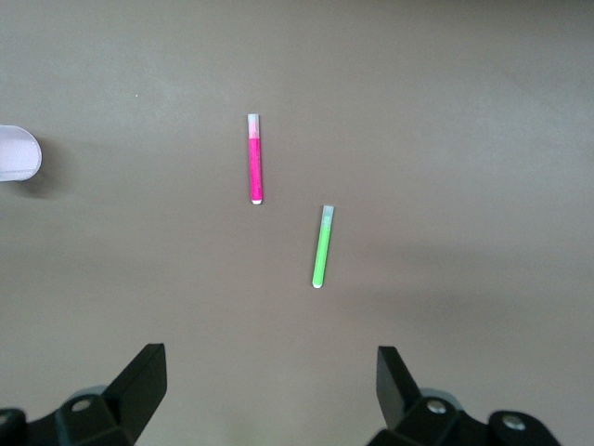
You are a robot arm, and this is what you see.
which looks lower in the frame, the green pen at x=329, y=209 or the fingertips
The fingertips.

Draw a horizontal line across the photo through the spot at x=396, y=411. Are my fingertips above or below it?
Above.

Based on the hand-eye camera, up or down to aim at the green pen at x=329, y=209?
Up.

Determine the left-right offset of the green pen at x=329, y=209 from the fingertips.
60 mm right.

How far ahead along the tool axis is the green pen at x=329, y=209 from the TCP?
About 397 mm.

